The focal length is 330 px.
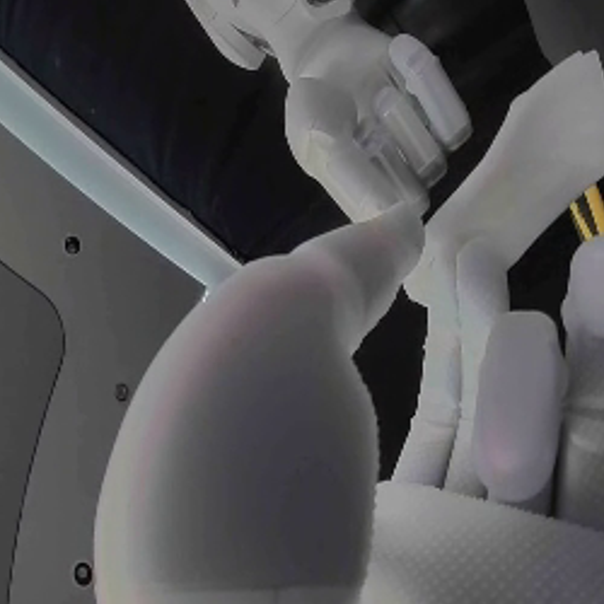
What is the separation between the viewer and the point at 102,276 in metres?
1.375

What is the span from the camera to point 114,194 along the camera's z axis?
144.4 centimetres

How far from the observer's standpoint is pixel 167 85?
46.50 inches

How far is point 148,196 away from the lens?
1558 millimetres

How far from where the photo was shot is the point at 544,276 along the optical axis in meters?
0.636

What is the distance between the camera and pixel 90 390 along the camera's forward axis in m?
1.242

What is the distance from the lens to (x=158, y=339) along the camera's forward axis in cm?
147.5

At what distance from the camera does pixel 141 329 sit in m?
1.438

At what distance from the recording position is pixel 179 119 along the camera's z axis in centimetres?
128.5
